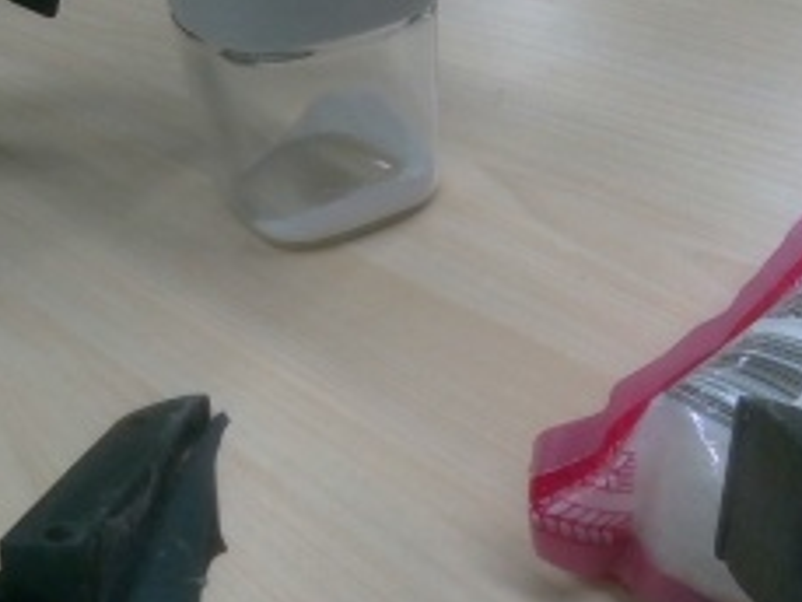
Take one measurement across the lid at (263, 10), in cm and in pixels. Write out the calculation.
Physical span: about 7.6 cm
Edges: (173, 10), (418, 10)
Span in the image = 418 - 173 = 245 px
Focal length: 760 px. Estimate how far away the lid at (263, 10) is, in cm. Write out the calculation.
Distance from the camera = focal length * physical span / span in the image = 760 * 7.6 / 245 = 23.6 cm
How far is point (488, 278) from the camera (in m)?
0.244
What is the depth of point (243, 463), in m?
0.197
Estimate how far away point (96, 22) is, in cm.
41.5
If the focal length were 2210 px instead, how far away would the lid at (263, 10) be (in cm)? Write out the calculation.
Distance from the camera = focal length * physical span / span in the image = 2210 * 7.6 / 245 = 68.6 cm
